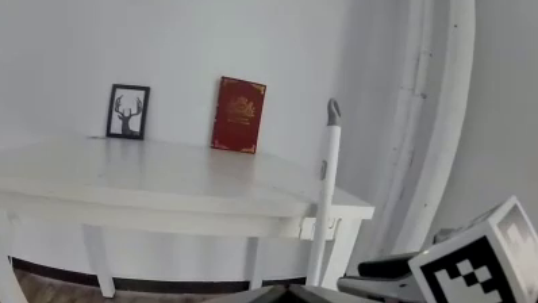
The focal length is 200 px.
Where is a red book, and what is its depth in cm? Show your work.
Position in the image: (241, 117)
Edge pixels: (216, 112), (260, 119)
Span in the image = sqrt((260 - 216)^2 + (119 - 112)^2) = 45 px
Actual span ≈ 16.6 cm
Depth = focal length * actual span / span in the image = 200 * 16.6 / 45 = 73.8 cm
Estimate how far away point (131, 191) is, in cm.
21.0
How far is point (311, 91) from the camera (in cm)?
82.9
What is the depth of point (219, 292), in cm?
94.2
